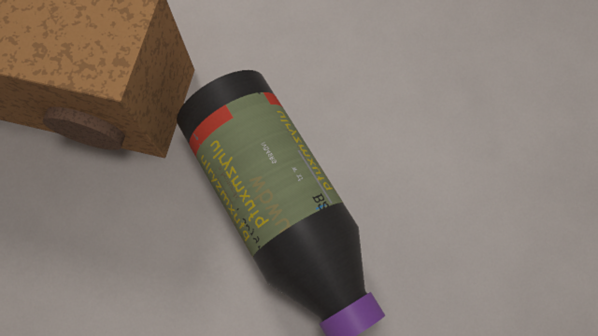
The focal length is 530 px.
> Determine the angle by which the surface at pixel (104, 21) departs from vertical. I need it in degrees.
90
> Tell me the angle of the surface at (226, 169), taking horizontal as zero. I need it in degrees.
39
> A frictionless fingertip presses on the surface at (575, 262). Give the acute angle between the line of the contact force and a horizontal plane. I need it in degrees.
90
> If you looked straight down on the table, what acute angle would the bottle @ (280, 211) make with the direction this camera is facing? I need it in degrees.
31
